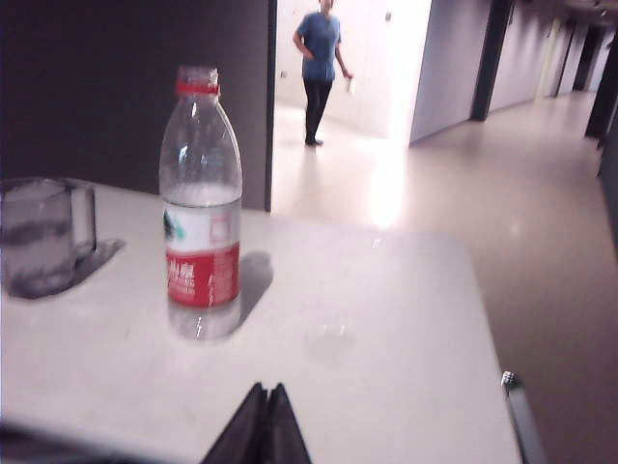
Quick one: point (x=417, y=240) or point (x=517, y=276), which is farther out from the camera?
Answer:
point (x=517, y=276)
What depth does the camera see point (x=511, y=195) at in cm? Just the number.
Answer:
357
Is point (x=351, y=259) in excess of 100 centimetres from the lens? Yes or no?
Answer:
No.
